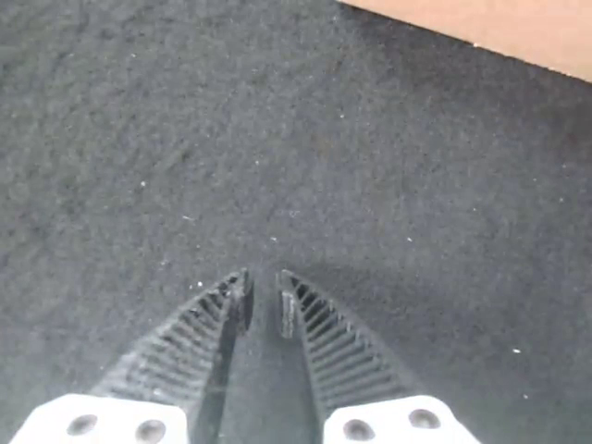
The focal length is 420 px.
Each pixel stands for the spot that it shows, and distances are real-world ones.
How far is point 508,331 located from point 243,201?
0.380 ft

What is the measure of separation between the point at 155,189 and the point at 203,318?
0.229ft

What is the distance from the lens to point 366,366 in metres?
0.093

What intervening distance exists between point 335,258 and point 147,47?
0.111 m

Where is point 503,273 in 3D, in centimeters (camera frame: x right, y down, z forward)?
(8.6, 2.3, 17.0)

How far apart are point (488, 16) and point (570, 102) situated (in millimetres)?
58

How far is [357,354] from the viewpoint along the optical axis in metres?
0.096

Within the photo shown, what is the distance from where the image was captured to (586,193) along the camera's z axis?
0.591 ft

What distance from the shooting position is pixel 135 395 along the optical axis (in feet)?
0.272

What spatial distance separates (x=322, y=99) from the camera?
173 millimetres

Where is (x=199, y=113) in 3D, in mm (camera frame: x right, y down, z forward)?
(-36, -41, 165)

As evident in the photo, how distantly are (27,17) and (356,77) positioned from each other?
13.0 centimetres

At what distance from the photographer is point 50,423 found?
72 millimetres

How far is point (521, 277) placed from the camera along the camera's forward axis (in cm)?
17.1

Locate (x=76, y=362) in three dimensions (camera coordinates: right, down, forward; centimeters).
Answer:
(-7.3, 5.0, 14.5)

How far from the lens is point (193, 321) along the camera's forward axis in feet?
0.342

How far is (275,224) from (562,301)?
121 millimetres

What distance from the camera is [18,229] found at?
14.5 centimetres
